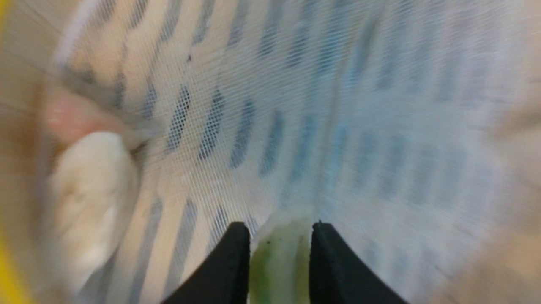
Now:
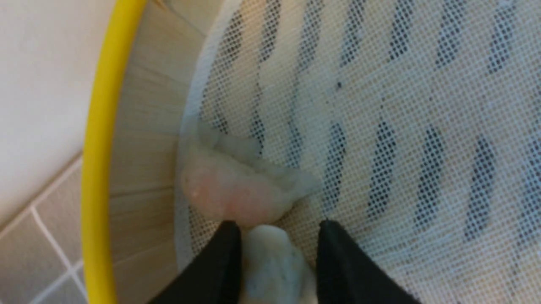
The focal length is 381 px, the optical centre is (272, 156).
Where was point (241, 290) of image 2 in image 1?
on the gripper
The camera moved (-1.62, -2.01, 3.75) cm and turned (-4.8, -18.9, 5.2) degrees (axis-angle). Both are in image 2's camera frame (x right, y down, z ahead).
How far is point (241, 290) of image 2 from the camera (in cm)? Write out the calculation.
In image 1: it moves with the camera, so can't triangulate
Estimated depth ≈ 10.6 cm
